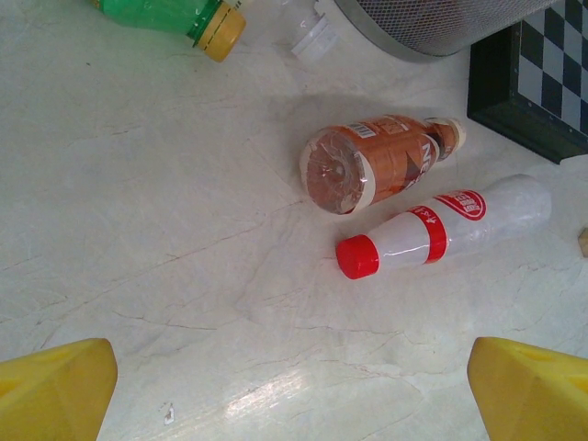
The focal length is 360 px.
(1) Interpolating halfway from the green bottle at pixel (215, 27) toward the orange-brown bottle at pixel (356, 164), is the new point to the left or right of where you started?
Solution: right
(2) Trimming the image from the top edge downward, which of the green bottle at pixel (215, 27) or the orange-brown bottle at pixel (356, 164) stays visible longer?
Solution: the orange-brown bottle
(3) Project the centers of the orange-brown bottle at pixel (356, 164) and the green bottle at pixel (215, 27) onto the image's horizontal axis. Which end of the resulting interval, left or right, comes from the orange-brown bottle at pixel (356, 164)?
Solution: right
